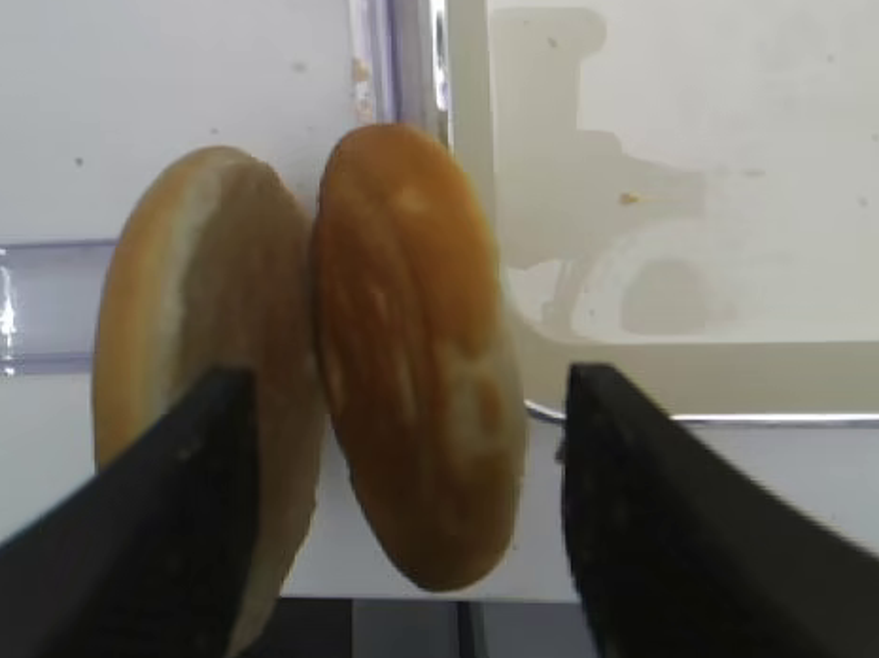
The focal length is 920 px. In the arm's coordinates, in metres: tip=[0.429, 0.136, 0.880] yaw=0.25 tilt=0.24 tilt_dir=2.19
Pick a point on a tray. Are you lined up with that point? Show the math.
Tray: at (706, 379)
Spot straight below the gripper: (423, 371)
Gap right in the image ≈ 0.061 m
Gap up in the image ≈ -0.024 m
Image right, in the arm's axes = (cos(yaw), sin(yaw)) = (cos(0.25), sin(0.25)) = (0.969, 0.247)
Image up, in the arm's axes = (-sin(yaw), cos(yaw)) = (-0.247, 0.969)
Move = gap right × image right + gap up × image up = 0.061 × (0.969, 0.247) + (-0.024) × (-0.247, 0.969) = (0.065, -0.008) m
New position = tip + move = (0.429, 0.136) + (0.065, -0.008) = (0.494, 0.128) m
Length of the move = √(0.065² + (-0.008)²) = 0.065 m
Lined up (within 0.02 m)? 0.065 ≥ 0.02, so no
